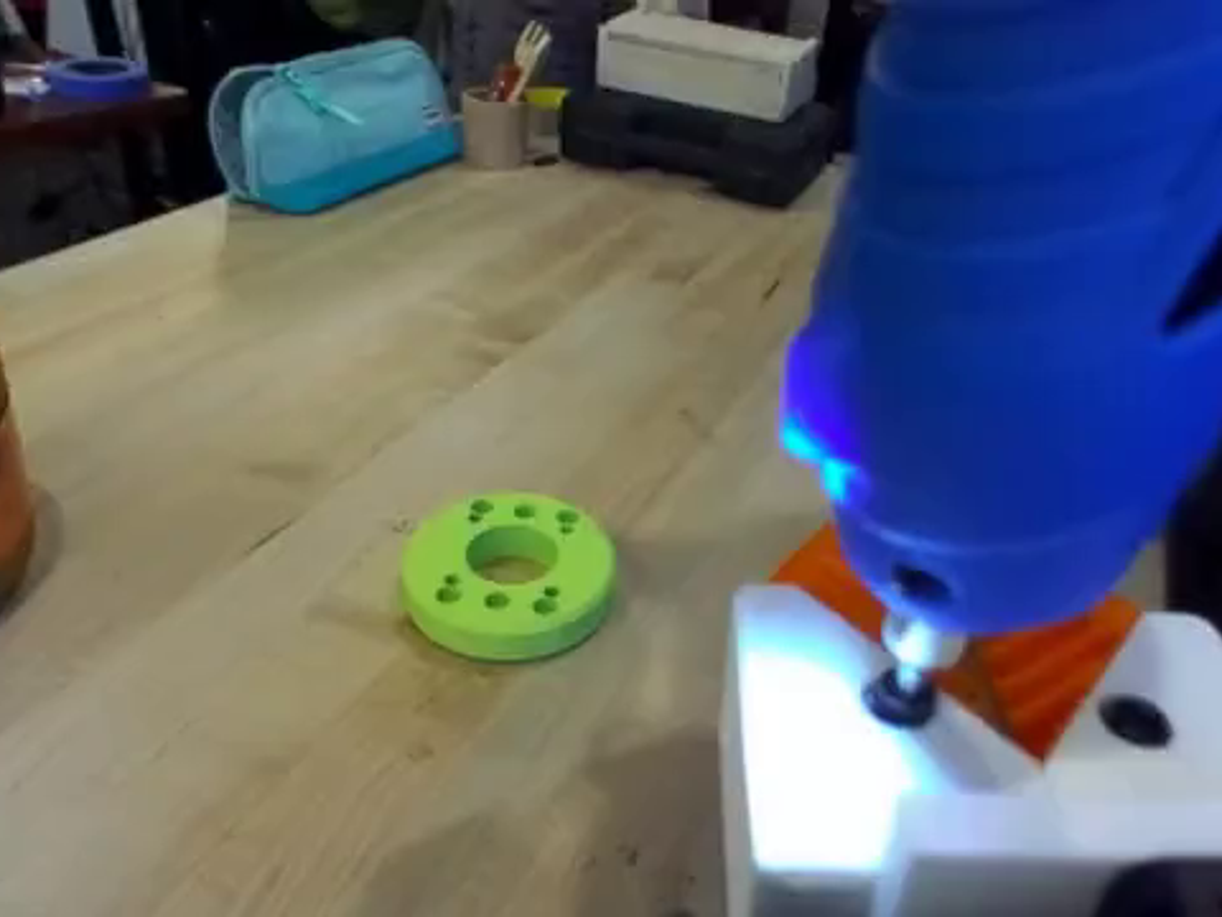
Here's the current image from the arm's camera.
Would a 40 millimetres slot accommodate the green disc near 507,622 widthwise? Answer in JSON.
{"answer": false}

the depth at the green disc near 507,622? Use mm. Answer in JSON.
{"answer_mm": 357}

